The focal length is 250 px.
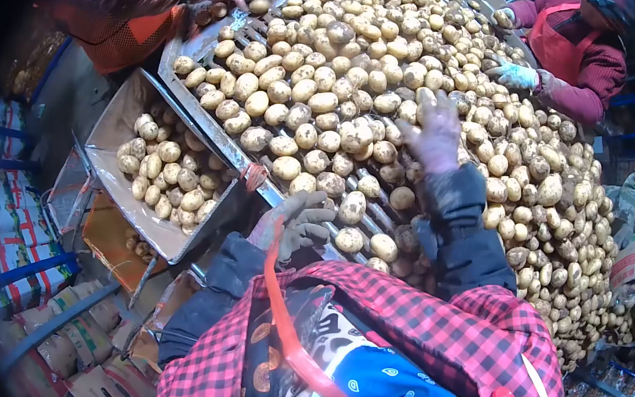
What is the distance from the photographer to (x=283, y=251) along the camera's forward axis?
0.383 m

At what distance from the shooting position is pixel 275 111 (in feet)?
1.484

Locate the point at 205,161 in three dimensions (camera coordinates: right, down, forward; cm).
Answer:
(-28.2, -9.4, 56.4)

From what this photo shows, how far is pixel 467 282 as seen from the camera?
283 millimetres

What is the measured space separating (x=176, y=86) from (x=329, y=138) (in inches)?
14.04

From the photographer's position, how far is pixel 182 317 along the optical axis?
29.3 centimetres

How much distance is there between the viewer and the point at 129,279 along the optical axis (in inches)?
34.56

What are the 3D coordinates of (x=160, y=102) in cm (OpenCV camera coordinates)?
(-43.0, -26.6, 52.9)

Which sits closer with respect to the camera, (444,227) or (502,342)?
(502,342)

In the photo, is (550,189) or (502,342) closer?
(502,342)

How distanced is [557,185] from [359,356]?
1.748ft

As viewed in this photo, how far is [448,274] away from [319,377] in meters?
0.300

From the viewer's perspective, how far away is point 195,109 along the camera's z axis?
1.399ft

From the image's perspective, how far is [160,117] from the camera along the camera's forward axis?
0.542 meters

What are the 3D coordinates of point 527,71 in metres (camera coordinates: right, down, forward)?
(0.562, -0.375, 0.418)

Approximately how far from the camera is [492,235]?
309mm

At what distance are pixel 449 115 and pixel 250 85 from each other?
38.3cm

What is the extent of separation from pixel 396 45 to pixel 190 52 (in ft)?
1.674

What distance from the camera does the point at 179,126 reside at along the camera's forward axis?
1.868 feet

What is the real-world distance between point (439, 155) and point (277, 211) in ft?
0.832
